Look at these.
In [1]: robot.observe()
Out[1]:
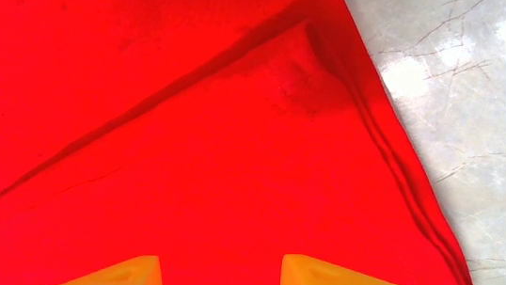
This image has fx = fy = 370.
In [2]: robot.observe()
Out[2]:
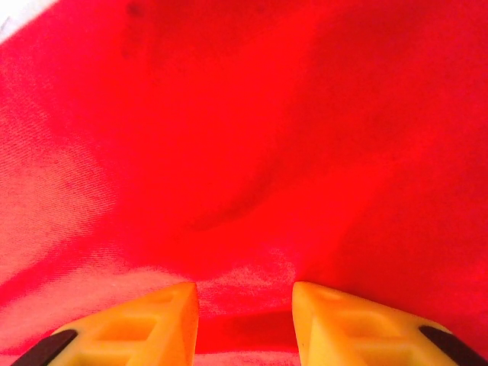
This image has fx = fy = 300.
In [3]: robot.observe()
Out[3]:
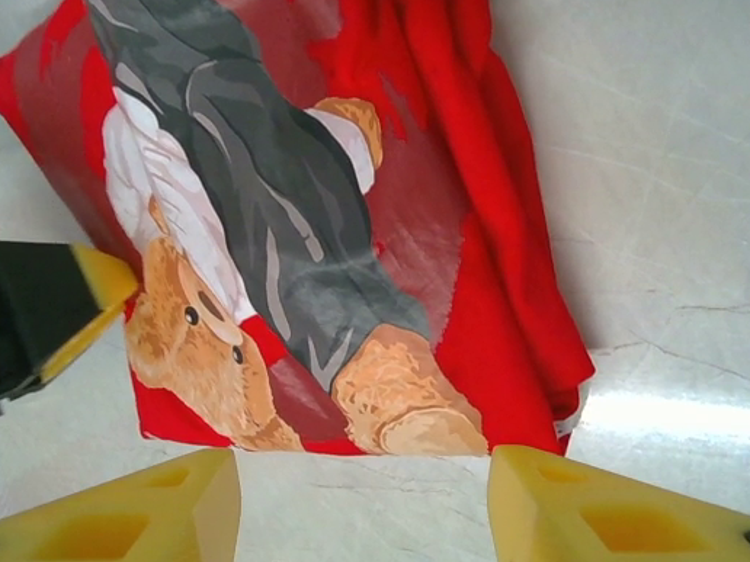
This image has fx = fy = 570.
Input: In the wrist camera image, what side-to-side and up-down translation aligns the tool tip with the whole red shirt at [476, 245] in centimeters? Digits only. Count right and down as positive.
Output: +3.5, -0.2
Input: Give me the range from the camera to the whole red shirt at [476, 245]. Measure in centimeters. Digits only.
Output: 16.9
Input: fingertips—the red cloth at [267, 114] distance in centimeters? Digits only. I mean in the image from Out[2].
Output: 5.8
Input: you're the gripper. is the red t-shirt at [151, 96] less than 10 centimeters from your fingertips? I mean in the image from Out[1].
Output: Yes
